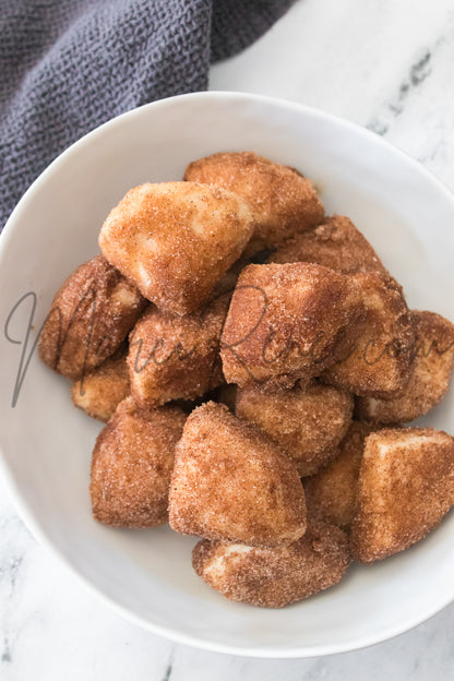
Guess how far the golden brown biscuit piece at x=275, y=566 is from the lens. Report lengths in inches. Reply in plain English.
The golden brown biscuit piece at x=275, y=566 appears at a camera distance of 13.4 inches.

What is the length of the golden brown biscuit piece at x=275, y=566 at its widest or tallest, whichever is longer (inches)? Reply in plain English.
The longest visible dimension of the golden brown biscuit piece at x=275, y=566 is 2.0 inches.

